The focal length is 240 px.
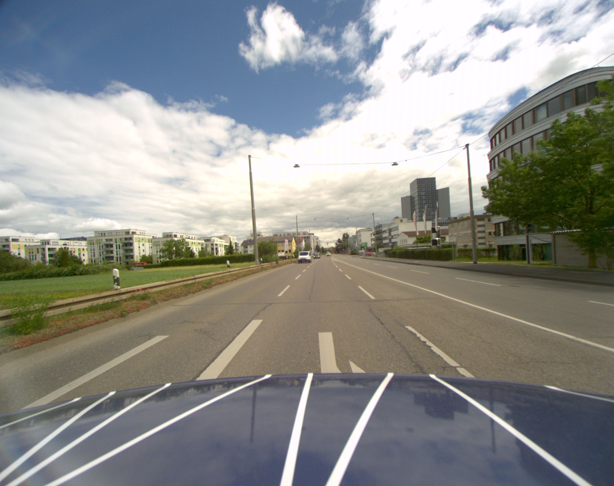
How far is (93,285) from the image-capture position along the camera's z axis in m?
29.9

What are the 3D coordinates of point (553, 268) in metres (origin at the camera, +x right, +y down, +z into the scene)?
(15.41, 1.62, 14.47)

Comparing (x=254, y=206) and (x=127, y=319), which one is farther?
(x=254, y=206)

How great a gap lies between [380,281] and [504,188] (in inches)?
467

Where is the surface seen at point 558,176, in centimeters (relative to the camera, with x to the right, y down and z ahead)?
(1336, -348, 1249)

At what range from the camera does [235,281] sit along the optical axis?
13.5 meters

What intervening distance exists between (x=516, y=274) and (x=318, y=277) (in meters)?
11.5

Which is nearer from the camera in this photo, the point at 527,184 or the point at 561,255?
the point at 527,184

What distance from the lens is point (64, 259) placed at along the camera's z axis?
245 ft

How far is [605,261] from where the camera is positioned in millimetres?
13748

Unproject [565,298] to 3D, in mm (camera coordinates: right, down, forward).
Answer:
(8392, 1792, 7440)

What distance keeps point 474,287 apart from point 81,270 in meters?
87.3

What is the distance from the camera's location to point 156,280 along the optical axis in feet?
101

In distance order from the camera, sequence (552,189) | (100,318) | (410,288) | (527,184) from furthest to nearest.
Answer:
(527,184), (552,189), (410,288), (100,318)

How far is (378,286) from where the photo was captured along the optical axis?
11017mm

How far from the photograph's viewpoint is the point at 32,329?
4251 millimetres

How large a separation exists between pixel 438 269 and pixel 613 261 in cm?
897

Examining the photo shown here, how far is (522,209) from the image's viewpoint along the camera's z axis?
15.1m

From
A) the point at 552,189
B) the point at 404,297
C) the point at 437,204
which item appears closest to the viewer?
the point at 404,297

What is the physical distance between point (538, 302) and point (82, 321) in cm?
1226

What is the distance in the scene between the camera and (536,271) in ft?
44.5

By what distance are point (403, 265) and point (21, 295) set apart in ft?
132

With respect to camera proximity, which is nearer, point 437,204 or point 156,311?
point 156,311
